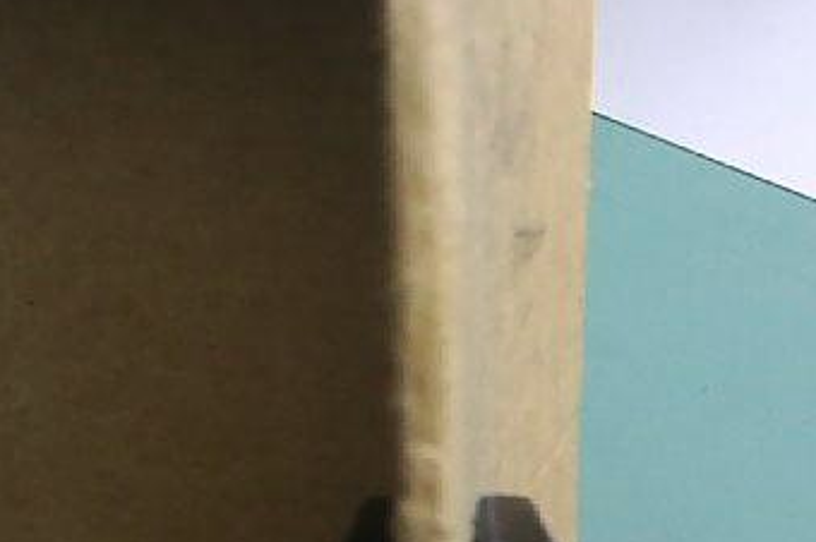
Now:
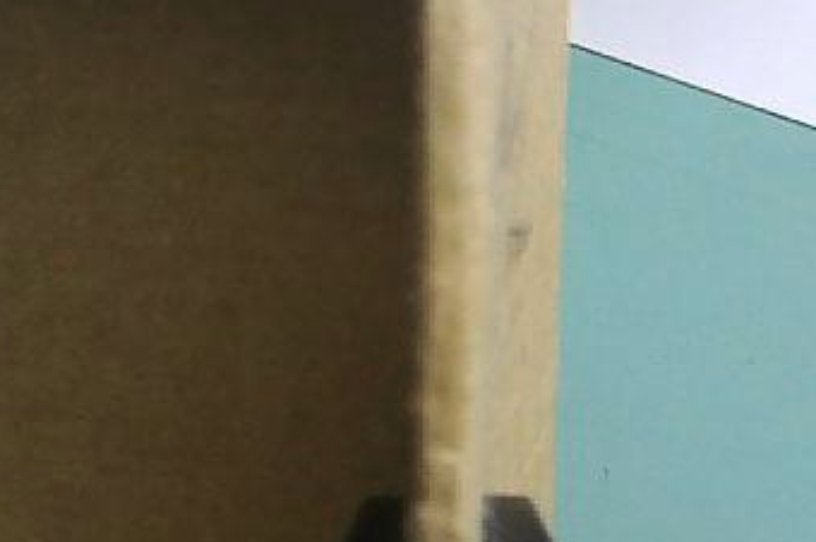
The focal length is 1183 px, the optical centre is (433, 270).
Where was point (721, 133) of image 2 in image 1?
[687, 183]
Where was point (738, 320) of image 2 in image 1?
[696, 352]
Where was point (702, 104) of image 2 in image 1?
[671, 157]
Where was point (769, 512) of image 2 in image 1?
[717, 526]
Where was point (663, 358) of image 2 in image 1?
[627, 383]
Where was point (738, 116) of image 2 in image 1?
[703, 169]
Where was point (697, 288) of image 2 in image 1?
[660, 322]
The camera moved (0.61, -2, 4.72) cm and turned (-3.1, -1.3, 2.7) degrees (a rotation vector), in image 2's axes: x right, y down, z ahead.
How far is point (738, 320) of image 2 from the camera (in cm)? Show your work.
Match in image 1: (696, 352)
Lens distortion: small
Corrected for the turn = (696, 352) rotated by (3.1, 1.3, -2.7) degrees = (726, 275)
Disparity in y = 275 − 320 = -45 px
Pixels from centre = 275 − 270 = 5 px
Depth = (focal length × move down − pixels from centre × move ahead) ÷ disparity = (1183 × (-2) − 5 × 4.72) ÷ (-45) = (-2366 − 23.6) ÷ (-45) = -2389.6 ÷ (-45) = 53.1 cm
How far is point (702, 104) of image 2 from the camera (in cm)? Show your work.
Match in image 1: (671, 157)
Lens distortion: small
Corrected for the turn = (671, 157) rotated by (3.1, 1.3, -2.7) degrees = (694, 79)
Disparity in y = 79 − 104 = -25 px
Pixels from centre = 79 − 270 = -191 px
Depth = (focal length × move down − pixels from centre × move ahead) ÷ disparity = (1183 × (-2) − (-191) × 4.72) ÷ (-25) = (-2366 − (-901.52)) ÷ (-25) = -1464.48 ÷ (-25) = 58.6 cm
